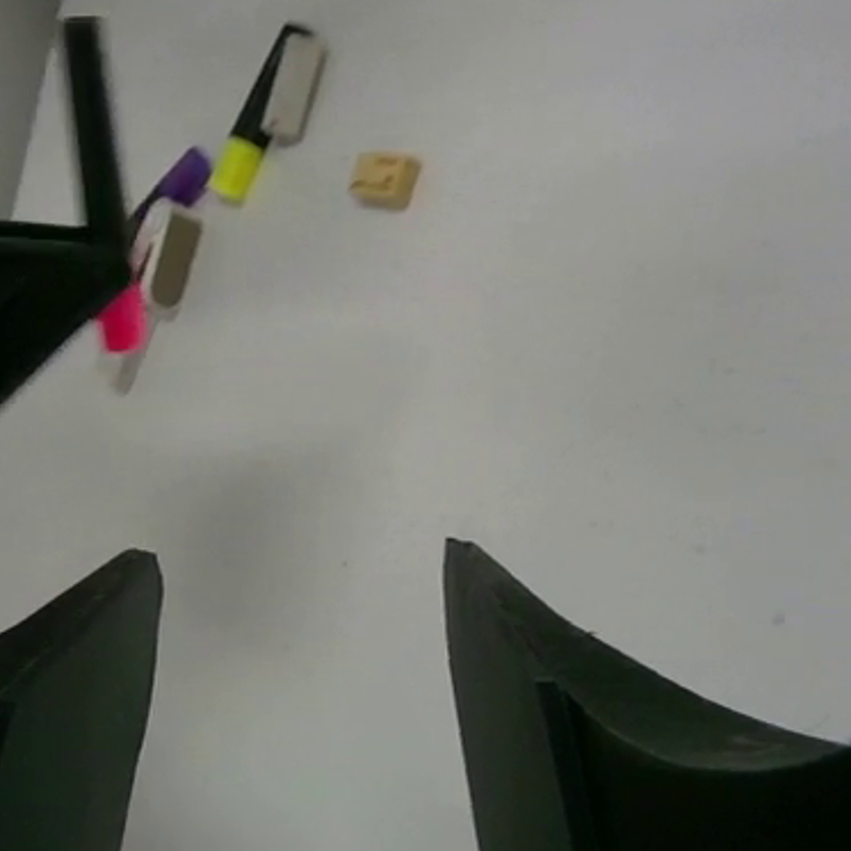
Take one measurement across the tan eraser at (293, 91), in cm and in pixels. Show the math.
Real span ≈ 6.1 cm
Edge pixels: (279, 142), (310, 35)
Span in the image = sqrt((310 - 279)^2 + (142 - 35)^2) = 111 px
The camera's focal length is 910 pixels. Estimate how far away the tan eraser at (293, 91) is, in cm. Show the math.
Distance = focal length * real span / span in the image = 910 * 6.1 / 111 = 50.0 cm
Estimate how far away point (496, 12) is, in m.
0.424
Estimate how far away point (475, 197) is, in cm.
41.5
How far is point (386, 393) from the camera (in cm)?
43.3
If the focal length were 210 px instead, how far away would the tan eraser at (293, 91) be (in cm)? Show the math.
Distance = focal length * real span / span in the image = 210 * 6.1 / 111 = 11.5 cm
